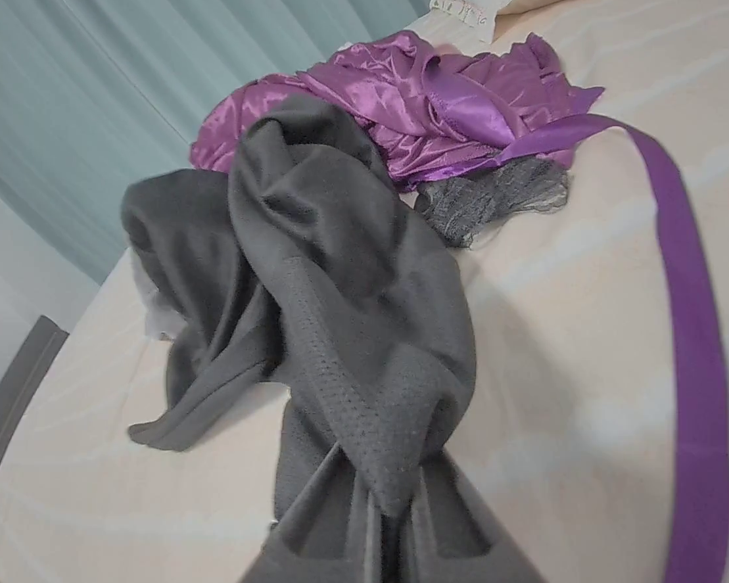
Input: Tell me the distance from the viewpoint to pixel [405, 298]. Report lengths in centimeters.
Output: 14 cm.
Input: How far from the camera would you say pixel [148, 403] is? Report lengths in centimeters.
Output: 30 cm.
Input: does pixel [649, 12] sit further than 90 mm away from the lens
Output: Yes.
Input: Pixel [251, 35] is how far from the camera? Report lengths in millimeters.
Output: 1116 mm.
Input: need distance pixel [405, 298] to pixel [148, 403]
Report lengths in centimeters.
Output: 30 cm.
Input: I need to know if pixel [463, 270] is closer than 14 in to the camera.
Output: Yes.
